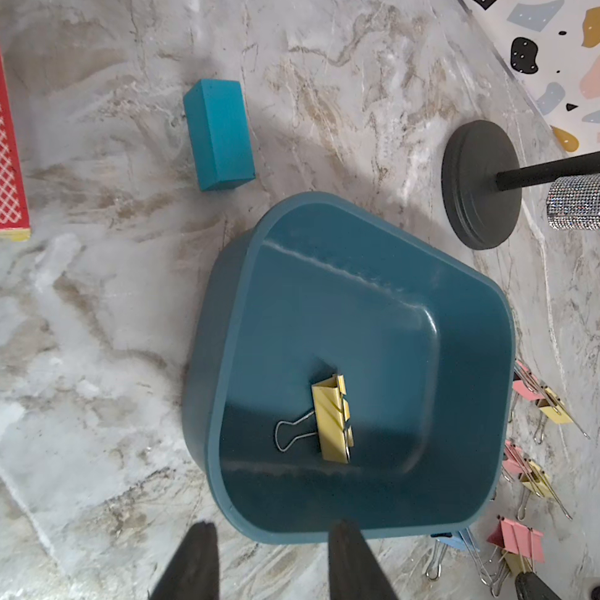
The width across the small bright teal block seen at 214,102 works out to 3.3cm.
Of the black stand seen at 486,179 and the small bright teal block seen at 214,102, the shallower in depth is the small bright teal block.
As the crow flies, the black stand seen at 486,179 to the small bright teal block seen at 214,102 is 27.7cm.
